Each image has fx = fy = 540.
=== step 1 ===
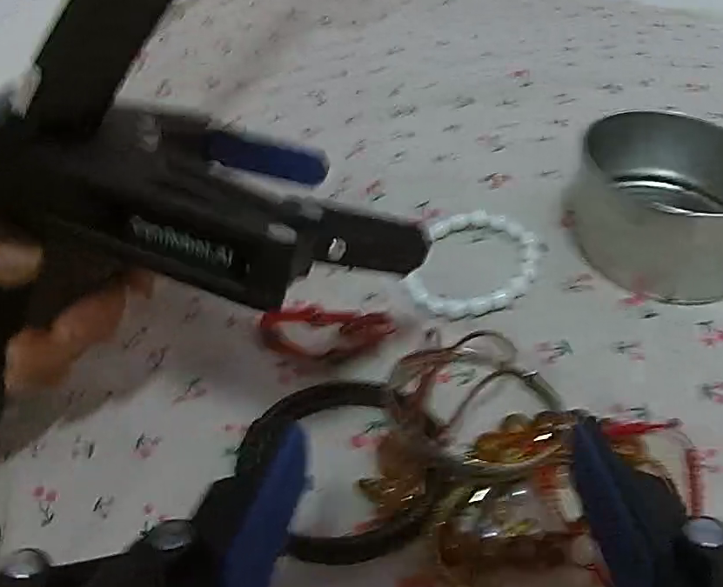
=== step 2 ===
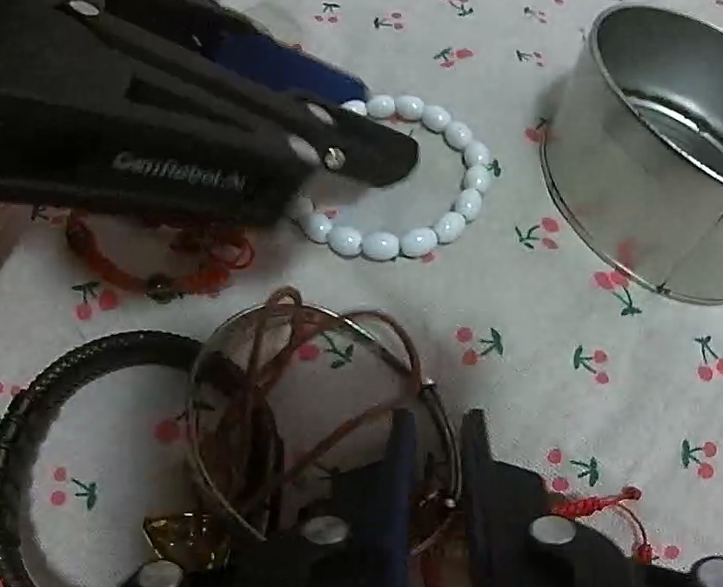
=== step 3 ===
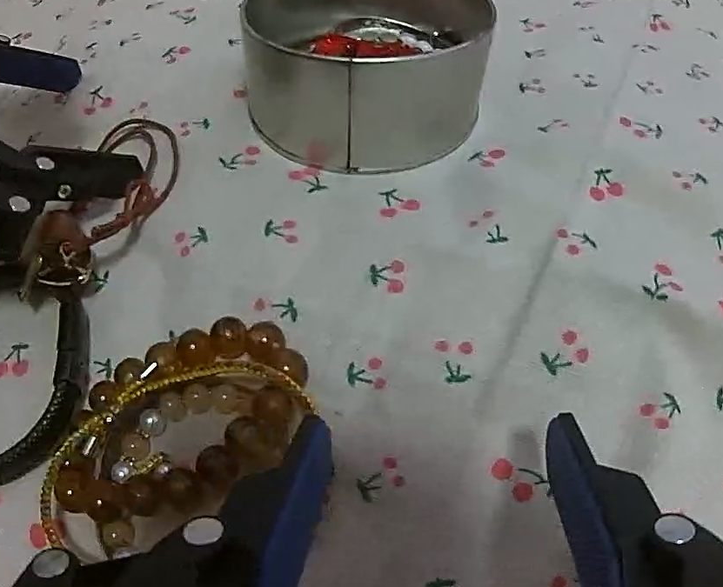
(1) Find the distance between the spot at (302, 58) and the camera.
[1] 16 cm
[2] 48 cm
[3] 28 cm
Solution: 1
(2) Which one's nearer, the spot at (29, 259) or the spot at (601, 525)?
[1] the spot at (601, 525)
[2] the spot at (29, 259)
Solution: 1
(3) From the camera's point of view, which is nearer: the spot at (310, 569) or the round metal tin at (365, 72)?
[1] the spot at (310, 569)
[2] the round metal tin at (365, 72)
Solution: 1
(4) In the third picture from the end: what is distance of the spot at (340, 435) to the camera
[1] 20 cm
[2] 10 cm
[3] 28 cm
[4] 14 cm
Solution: 1
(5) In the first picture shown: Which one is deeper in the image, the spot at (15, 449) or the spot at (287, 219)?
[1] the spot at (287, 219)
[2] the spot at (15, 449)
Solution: 2
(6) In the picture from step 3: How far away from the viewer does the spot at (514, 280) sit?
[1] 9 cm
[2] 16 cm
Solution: 2
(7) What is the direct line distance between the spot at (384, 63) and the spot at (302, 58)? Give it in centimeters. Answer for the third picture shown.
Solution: 3 cm
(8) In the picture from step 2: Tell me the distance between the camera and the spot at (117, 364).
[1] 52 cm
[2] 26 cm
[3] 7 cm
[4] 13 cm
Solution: 4
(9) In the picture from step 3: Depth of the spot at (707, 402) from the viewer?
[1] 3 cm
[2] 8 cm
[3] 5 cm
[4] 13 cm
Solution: 4
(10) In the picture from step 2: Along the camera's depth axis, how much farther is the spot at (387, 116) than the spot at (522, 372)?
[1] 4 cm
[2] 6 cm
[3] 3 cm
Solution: 1
